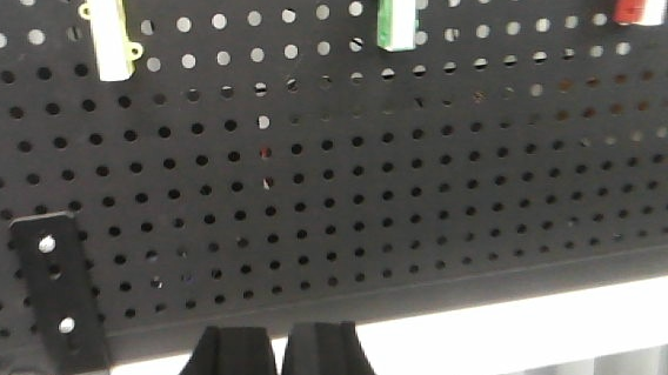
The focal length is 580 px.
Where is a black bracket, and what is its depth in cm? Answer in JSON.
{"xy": [47, 239], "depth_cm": 28.1}
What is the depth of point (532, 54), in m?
0.292
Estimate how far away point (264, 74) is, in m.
0.271
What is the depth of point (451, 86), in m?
0.290
